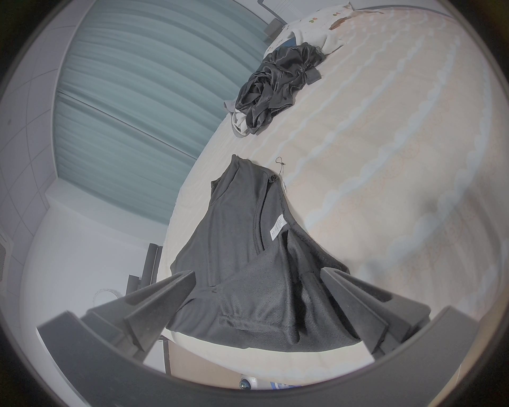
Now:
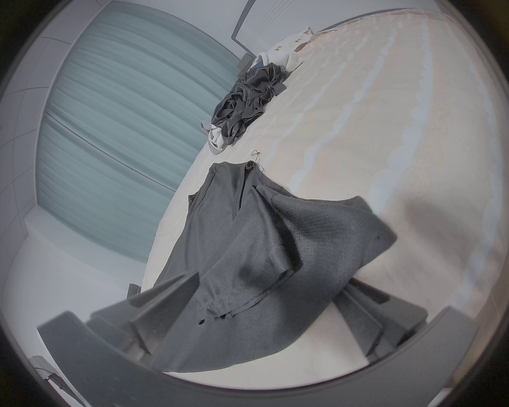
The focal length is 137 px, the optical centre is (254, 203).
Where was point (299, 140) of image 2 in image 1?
[324, 170]
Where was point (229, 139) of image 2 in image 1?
[254, 129]
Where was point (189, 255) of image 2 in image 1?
[212, 242]
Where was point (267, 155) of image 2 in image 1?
[291, 172]
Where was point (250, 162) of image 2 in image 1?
[274, 176]
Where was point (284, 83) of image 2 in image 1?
[319, 68]
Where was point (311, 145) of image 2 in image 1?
[334, 184]
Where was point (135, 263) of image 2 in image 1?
[157, 224]
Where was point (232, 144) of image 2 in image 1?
[257, 133]
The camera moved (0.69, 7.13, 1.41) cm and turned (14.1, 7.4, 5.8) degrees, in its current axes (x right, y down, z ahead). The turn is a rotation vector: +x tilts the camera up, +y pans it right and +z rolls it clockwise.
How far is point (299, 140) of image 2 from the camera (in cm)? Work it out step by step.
Same point in image 1: (324, 170)
Lens distortion: too large to triangulate
Depth by eye ≈ 15.8 cm
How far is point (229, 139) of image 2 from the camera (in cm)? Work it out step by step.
Same point in image 1: (254, 129)
Lens distortion: too large to triangulate
Depth by eye ≈ 34.9 cm
